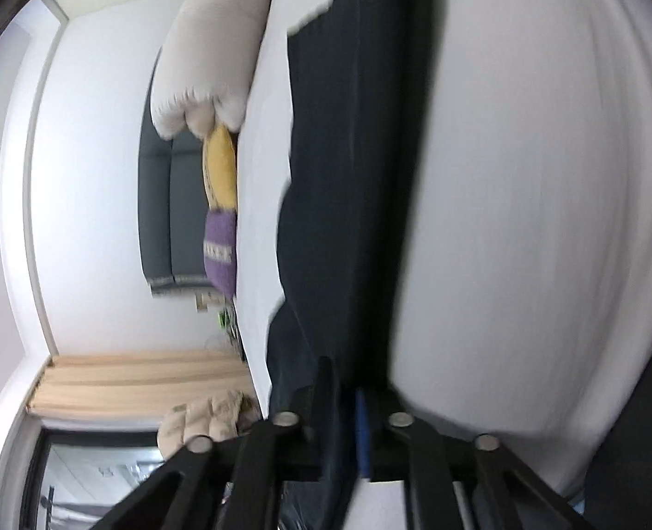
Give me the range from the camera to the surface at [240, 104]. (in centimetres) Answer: It's roughly 85 centimetres from the lens.
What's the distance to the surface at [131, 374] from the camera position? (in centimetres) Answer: Somewhere near 166 centimetres.
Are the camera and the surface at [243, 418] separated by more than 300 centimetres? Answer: no
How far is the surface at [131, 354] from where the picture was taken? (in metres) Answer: Estimated at 1.90 metres.
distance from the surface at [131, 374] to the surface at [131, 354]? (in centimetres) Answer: 30 centimetres
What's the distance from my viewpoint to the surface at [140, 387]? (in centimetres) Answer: 155 centimetres.
